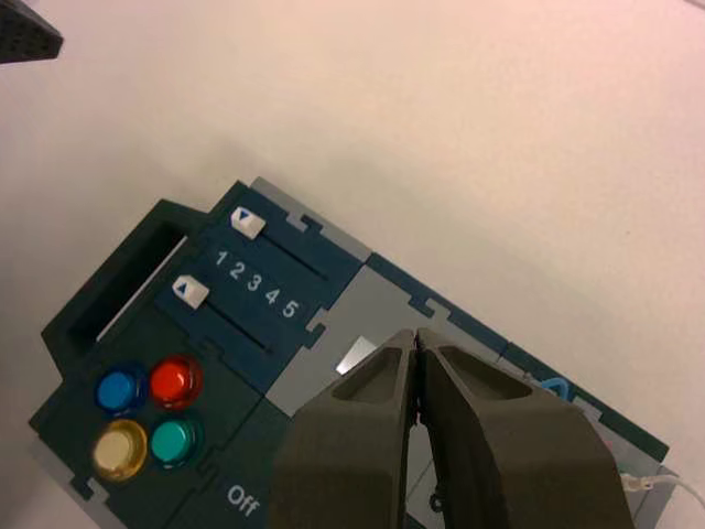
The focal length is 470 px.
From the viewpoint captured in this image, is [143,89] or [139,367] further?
[143,89]

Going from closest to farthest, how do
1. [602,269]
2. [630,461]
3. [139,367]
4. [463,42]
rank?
[630,461]
[139,367]
[602,269]
[463,42]

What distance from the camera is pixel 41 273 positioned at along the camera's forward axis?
17.03 inches

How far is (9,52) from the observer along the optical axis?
0.710 ft

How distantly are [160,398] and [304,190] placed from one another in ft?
0.689

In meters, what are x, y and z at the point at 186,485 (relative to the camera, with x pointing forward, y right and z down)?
(0.268, -0.092, 0.124)

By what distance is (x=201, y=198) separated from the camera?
0.431m

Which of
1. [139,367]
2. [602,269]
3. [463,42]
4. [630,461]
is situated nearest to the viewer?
[630,461]

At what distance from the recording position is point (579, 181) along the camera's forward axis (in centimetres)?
37.8

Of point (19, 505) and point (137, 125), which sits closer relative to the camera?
point (19, 505)

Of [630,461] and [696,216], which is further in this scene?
[696,216]

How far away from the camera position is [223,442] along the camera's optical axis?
27.2 cm

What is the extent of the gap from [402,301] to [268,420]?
103 mm

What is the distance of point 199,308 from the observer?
0.301 metres

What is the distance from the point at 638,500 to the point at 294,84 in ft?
1.404

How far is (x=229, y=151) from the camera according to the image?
44.4 cm

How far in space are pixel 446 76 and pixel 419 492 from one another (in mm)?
357

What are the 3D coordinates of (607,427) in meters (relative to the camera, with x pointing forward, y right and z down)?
(0.242, 0.138, 0.088)

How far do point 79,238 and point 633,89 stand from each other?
515 millimetres

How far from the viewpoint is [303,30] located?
48.3 centimetres

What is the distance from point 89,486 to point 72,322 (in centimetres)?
11.0

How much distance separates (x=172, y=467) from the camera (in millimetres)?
272

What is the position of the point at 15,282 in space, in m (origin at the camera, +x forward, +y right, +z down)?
(0.434, -0.295, 0.016)
